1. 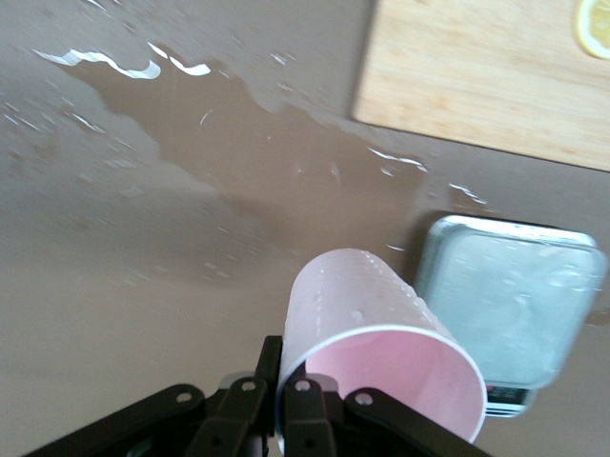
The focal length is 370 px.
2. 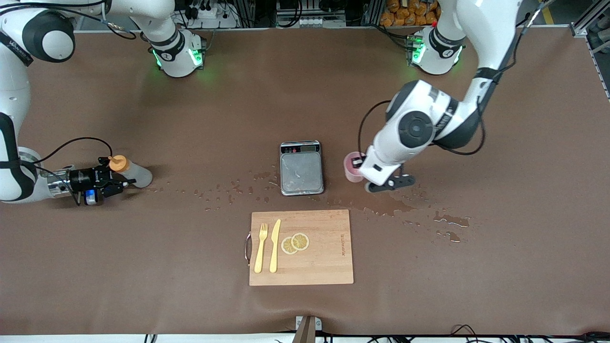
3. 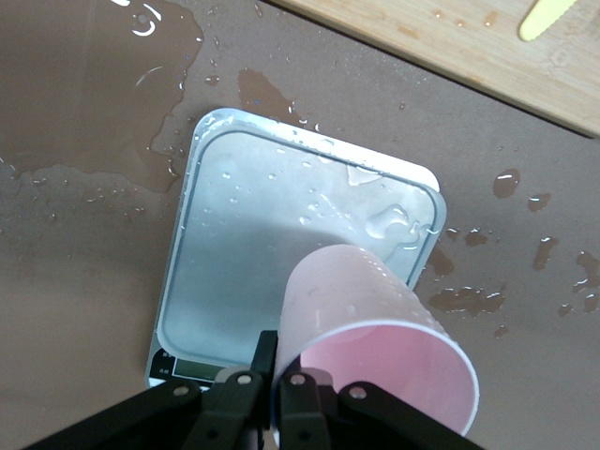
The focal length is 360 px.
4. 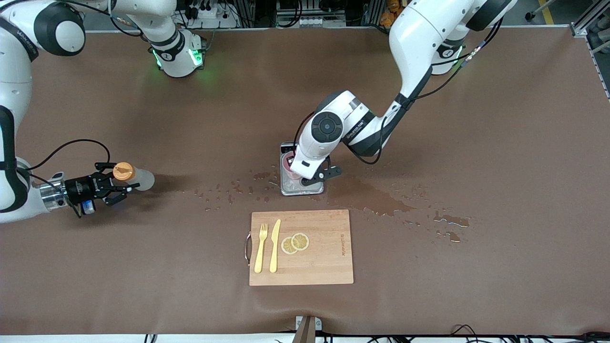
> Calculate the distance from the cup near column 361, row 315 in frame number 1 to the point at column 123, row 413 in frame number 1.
3.0 in
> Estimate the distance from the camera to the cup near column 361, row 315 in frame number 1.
5.0 in
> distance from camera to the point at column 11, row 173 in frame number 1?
11.6 in
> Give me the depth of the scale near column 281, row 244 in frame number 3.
7.9 in
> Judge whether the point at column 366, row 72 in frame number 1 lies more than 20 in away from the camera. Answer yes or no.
No
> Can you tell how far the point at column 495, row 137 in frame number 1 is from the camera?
11.4 in
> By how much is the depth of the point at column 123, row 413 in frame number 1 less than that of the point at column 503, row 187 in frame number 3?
5.6 in
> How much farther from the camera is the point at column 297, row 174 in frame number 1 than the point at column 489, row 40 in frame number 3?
4.2 in
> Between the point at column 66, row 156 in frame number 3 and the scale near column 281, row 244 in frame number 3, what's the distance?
5.4 in
